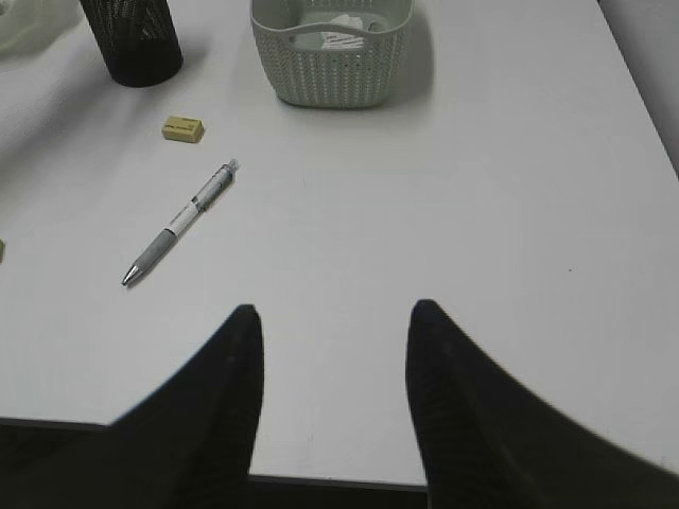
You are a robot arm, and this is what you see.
* **the basket at pixel [312, 74] left/right from fingers:** Left: 1.5 centimetres.
* **L/R of the eraser at pixel [177, 129] w.r.t. gripper:** Left.
